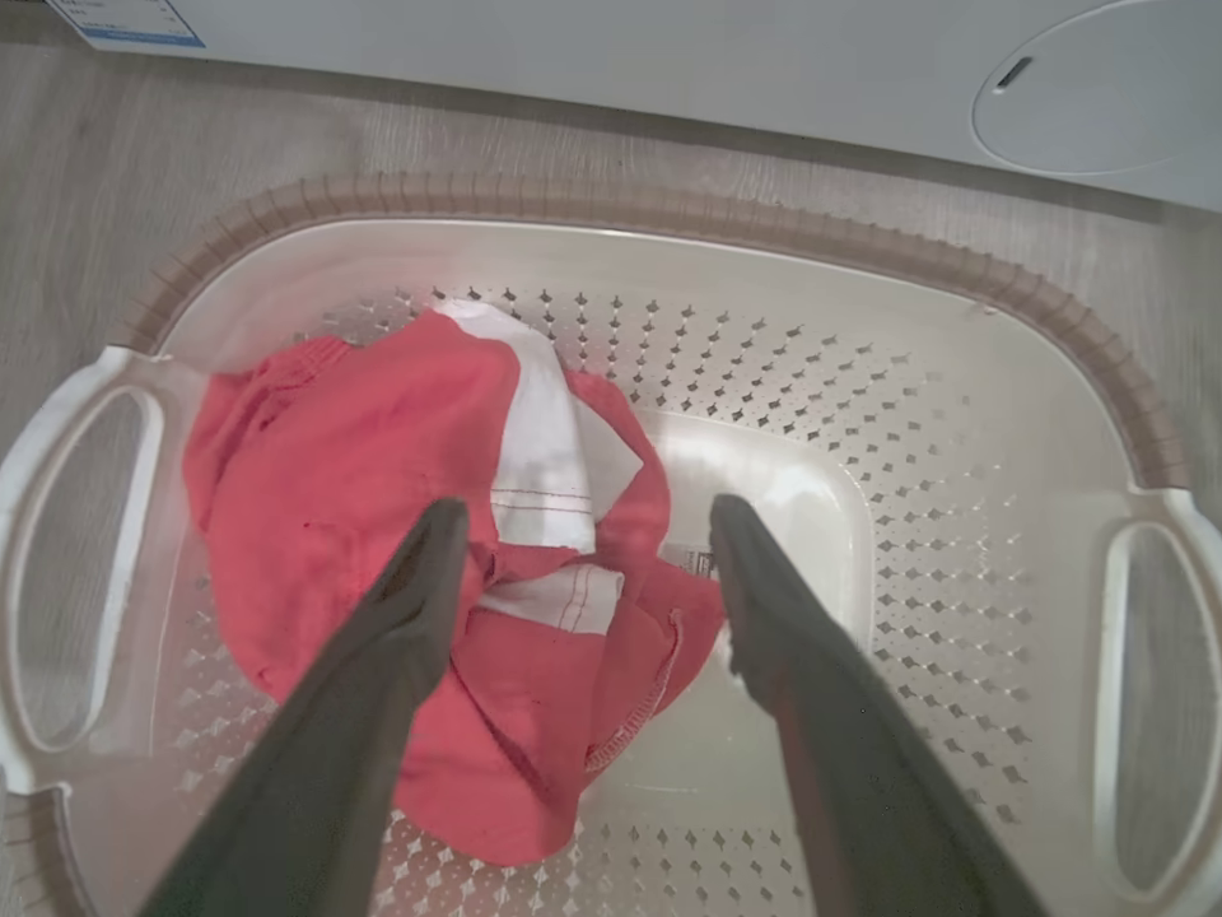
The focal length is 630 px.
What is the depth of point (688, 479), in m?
0.315
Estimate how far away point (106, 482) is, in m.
0.333
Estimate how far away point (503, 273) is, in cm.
20.1
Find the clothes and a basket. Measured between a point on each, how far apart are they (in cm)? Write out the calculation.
Clothes: pixel (346, 508), depth ≈ 19.6 cm
Basket: pixel (943, 422), depth ≈ 21.1 cm
Gap in the image plane ≈ 19.7 cm
Depth gap = 21.1 - 19.6 = 1.5 cm
Total distance = √(gap in the image plane² + depth gap²) = √(19.7² + 1.5²) = 19.8 cm
